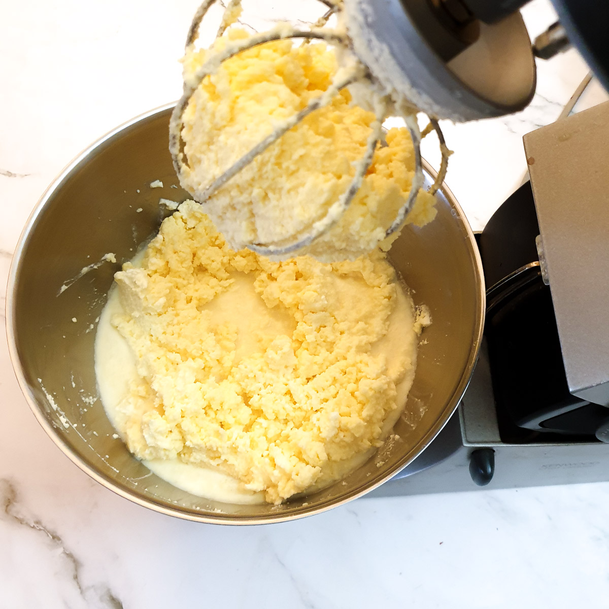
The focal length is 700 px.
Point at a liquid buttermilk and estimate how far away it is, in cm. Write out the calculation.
Position in the image: (246, 344)
Opposite edges: (100, 393), (414, 354)
Span in pixels = √((414 − 100)² + (393 − 354)²) = 316 px
Real span ≈ 17.3 cm
Depth = focal length × real span ÷ span in pixels = 700 × 17.3 ÷ 316 = 38.3 cm
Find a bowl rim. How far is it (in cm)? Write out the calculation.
Position in the image: (195, 514)
Opposite edges: (5, 313), (458, 401)
Span in pixels = √((458 − 5)² + (401 − 313)²) = 461 px
Real span ≈ 21.1 cm
Depth = focal length × real span ÷ span in pixels = 700 × 21.1 ÷ 461 = 32.0 cm
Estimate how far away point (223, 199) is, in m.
0.280
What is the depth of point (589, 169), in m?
0.291
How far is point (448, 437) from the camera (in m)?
0.339
